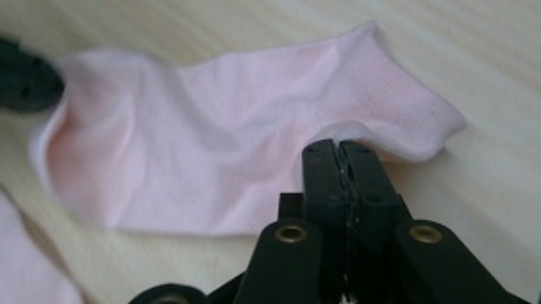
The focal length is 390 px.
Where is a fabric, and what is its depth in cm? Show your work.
Pixel: (168, 143)
Opposite edges: (33, 156), (459, 114)
Span in pixels = √((459 - 33)² + (156 - 114)²) = 428 px
Physical span ≈ 16.6 cm
Depth = focal length · physical span / span in pixels = 390 · 16.6 / 428 = 15.1 cm
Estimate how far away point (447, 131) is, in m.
0.142
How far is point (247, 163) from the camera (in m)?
0.140
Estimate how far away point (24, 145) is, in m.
0.178
